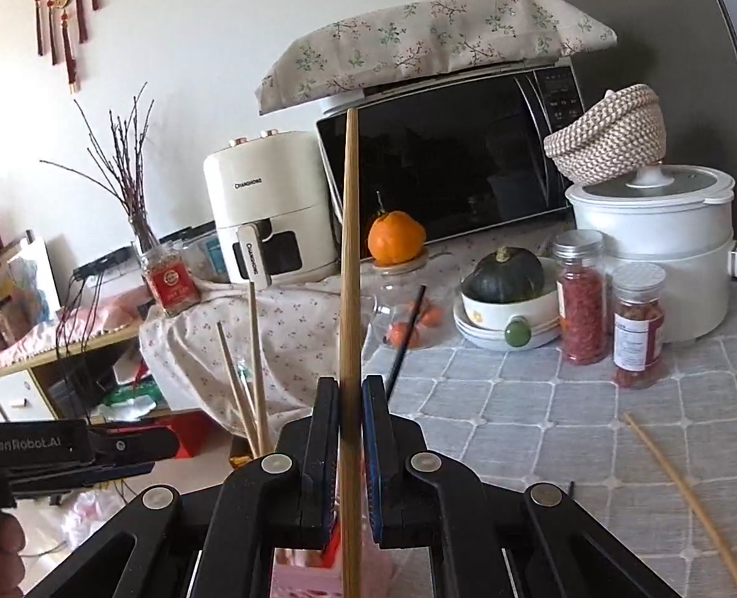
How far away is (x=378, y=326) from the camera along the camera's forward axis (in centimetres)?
57.5

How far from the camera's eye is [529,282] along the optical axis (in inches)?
18.07

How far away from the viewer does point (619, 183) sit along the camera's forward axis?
390mm

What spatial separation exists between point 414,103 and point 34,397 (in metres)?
1.30

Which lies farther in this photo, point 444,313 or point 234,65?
point 234,65

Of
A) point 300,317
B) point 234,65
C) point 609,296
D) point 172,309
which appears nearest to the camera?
point 609,296

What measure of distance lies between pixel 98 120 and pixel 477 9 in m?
1.04

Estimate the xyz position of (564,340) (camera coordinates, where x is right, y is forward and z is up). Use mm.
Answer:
(227, 408, -49)

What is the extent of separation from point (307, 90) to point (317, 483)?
1.800 ft

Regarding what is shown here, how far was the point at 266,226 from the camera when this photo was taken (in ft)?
2.19

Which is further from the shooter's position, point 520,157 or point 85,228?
point 85,228

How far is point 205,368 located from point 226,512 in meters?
0.72

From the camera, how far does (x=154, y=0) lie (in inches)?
28.53

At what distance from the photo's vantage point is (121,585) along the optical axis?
0.130 feet

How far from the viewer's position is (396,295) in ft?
1.82

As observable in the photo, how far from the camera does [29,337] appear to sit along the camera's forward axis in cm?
87.8

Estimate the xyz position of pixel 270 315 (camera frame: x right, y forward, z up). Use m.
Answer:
(-0.175, 0.679, -0.029)

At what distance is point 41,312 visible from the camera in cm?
99.3

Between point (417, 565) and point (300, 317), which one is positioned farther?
point (300, 317)

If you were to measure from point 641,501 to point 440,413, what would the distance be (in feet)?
0.78

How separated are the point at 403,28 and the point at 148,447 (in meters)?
0.60

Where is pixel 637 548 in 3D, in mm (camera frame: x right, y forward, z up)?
(191, 180, -176)

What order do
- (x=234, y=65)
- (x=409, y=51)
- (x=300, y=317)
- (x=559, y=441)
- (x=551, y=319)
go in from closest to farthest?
(x=559, y=441)
(x=551, y=319)
(x=409, y=51)
(x=300, y=317)
(x=234, y=65)
